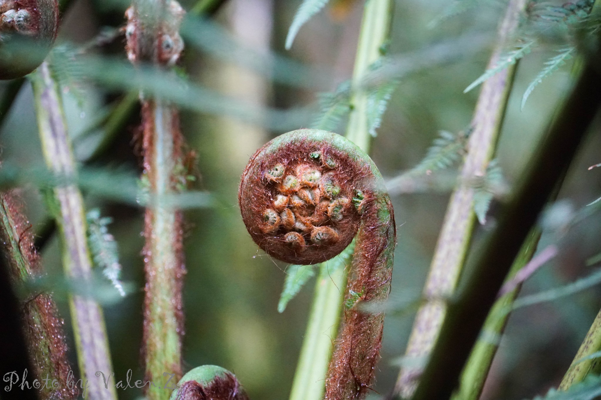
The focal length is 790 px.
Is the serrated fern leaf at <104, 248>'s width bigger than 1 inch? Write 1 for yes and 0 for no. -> 0
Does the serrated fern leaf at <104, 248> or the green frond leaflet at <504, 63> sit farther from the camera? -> The serrated fern leaf.
